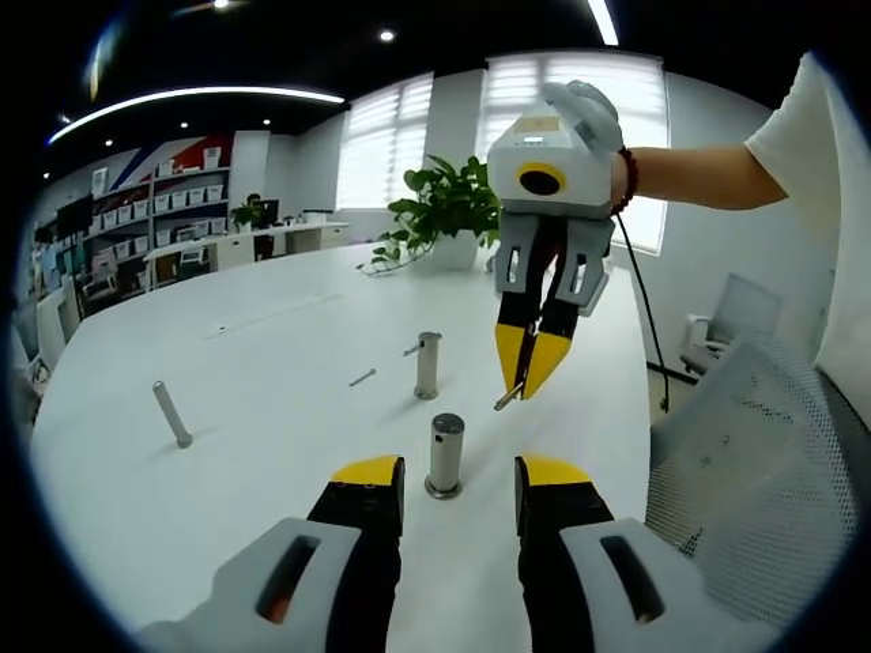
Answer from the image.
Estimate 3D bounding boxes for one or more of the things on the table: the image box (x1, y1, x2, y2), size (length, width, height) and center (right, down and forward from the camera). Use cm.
- silver metal cylinder: [425, 414, 464, 499], [2.4, 1.5, 6.4], [0.6, 8.6, 16.8] cm

